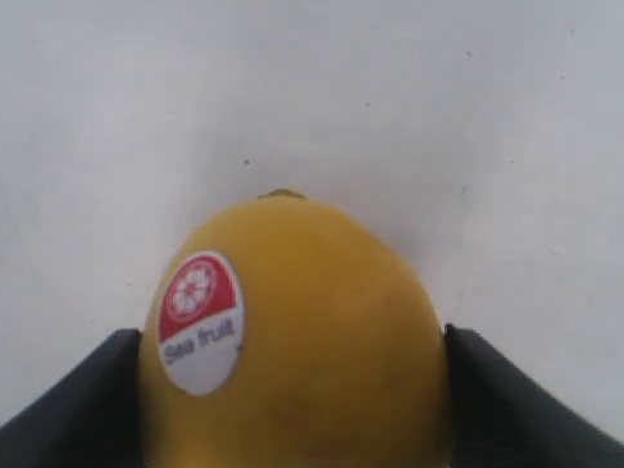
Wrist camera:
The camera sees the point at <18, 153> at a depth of 6.1 inches.
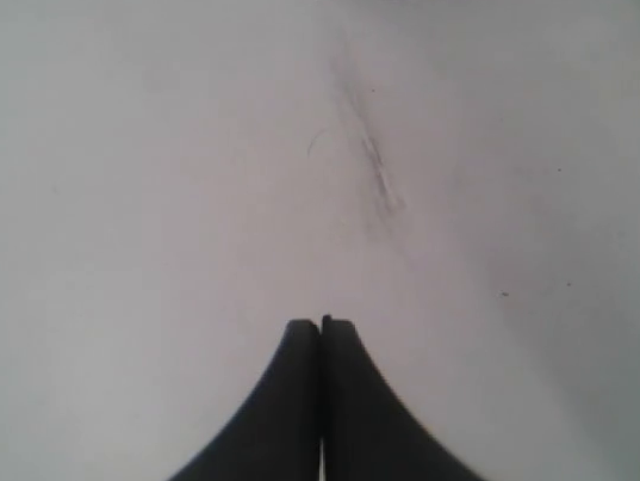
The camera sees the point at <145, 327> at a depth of 11.9 inches.
